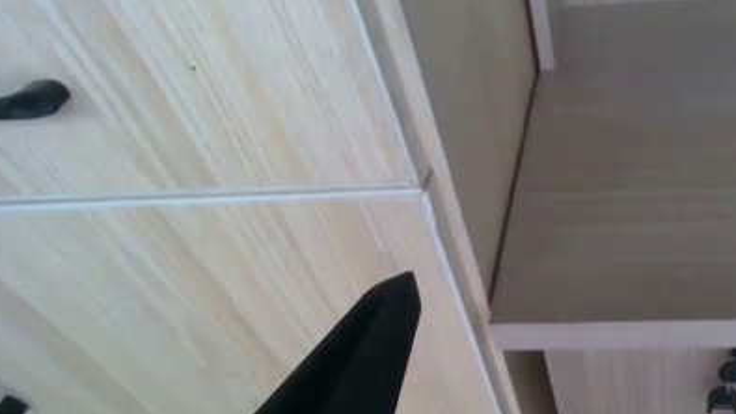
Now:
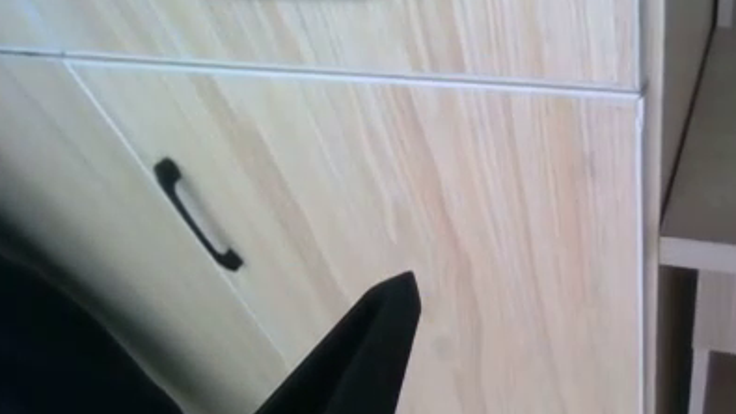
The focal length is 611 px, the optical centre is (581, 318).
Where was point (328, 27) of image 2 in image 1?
[34, 152]
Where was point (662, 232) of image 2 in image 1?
[493, 318]
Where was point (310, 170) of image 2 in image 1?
[73, 305]
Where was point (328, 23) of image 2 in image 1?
[33, 148]
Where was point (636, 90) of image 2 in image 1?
[416, 184]
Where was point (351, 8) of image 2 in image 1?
[55, 130]
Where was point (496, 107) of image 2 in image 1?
[267, 218]
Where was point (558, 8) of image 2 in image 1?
[300, 110]
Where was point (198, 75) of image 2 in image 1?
out of view
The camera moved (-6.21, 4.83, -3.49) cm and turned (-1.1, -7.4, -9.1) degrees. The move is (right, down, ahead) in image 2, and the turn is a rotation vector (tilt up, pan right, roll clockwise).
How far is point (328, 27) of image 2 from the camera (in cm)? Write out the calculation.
Same point in image 1: (34, 152)
Lens distortion: small
Without the rotation = (34, 152) rotated by (1.1, 7.4, 9.1) degrees = (189, 84)
Shift in x = 189 - 328 = -139 px
Pixels from centre = 189 - 581 = -392 px
Depth = (focal length × move right - pixels from centre × move ahead) / shift = (611 × (-6.21) - (-392) × (-3.49)) / (-139) = (-3794.31 - 1368.08) / (-139) = -5162.39 / (-139) = 37.1 cm
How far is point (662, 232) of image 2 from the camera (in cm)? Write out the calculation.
Same point in image 1: (493, 318)
Lens distortion: small
Without the rotation = (493, 318) rotated by (1.1, 7.4, 9.1) degrees = (574, 299)
Shift in x = 574 - 662 = -88 px
Pixels from centre = 574 - 581 = -7 px
Depth = (focal length × move right - pixels from centre × move ahead) / shift = (611 × (-6.21) - (-7) × (-3.49)) / (-88) = (-3794.31 - 24.43) / (-88) = -3818.74 / (-88) = 43.4 cm
